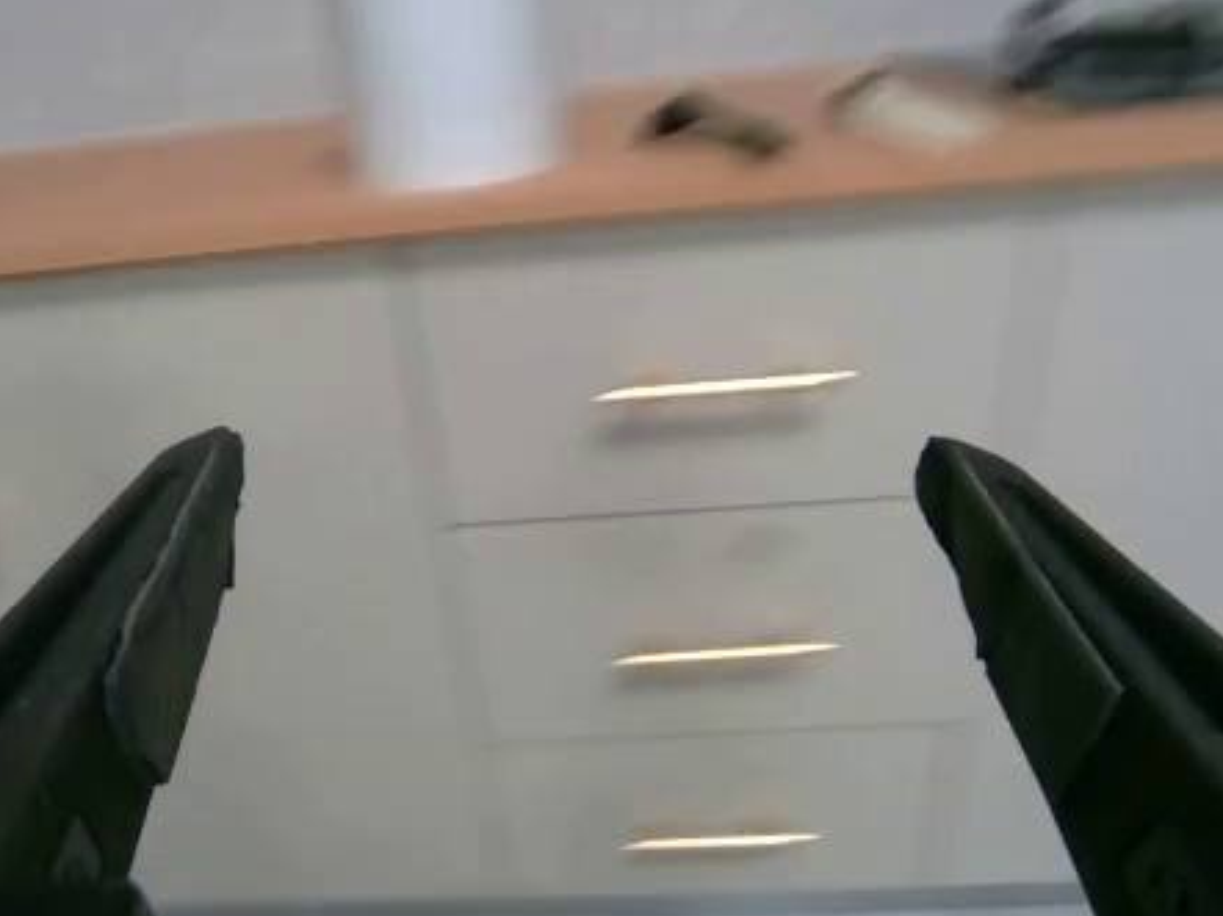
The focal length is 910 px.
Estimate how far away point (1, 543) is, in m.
0.686
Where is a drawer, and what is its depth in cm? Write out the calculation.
Position in the image: (723, 305)
Edges: (435, 383), (998, 345)
Size in the image = √((998 − 435)² + (383 − 345)²) = 564 px
True size ≈ 37.4 cm
Depth = focal length × true size / size in the image = 910 × 37.4 / 564 = 60.3 cm
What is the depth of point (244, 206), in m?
0.592
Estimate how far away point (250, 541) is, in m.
0.688
